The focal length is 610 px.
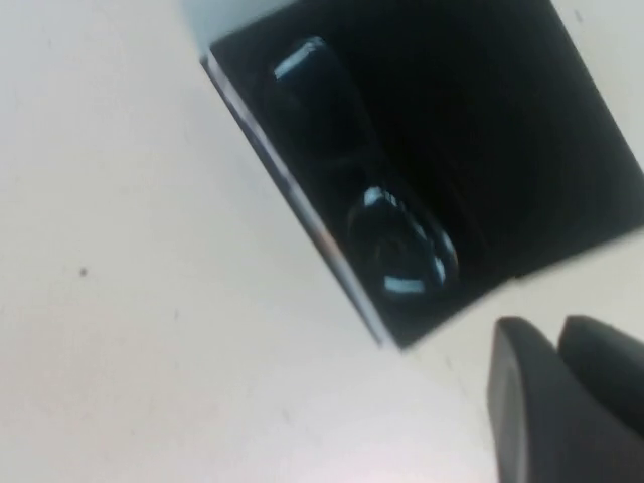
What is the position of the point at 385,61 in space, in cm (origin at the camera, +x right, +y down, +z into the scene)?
(2.9, -8.6, 27.4)

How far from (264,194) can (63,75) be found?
0.366 feet

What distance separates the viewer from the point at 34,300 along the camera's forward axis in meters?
0.292

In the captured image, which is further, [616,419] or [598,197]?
[598,197]

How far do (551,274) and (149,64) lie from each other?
0.237m

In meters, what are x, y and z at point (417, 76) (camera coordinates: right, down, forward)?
(0.043, -0.079, 0.273)

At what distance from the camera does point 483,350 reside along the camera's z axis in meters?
0.328

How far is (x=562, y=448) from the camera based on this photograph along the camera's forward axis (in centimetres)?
6.9

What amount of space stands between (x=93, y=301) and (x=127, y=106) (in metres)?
0.097

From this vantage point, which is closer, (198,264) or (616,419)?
(616,419)

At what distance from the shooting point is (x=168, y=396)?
0.300 m

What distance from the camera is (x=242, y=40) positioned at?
272 mm

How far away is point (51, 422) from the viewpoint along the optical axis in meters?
0.291

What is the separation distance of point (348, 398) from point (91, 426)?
0.126m

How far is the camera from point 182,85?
0.306 metres

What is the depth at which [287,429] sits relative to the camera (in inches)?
12.16

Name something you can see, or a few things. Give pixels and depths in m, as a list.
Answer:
- case (523, 130): 0.269 m
